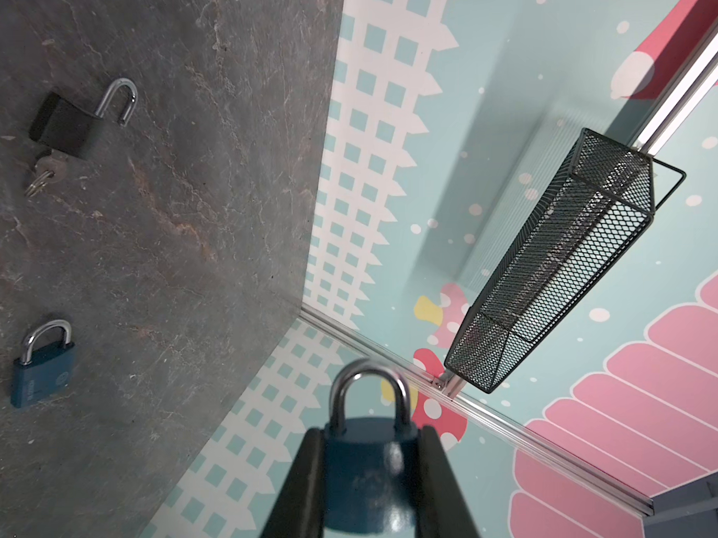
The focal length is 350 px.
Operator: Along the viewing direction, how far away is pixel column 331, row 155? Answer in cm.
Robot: 65.2
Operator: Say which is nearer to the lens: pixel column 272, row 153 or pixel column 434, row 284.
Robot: pixel column 272, row 153
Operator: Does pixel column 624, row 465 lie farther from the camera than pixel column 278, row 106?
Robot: yes
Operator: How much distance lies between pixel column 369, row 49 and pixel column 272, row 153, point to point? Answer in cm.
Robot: 21.7
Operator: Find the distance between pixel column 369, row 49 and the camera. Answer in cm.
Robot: 50.9
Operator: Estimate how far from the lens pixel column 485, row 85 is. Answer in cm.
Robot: 47.7
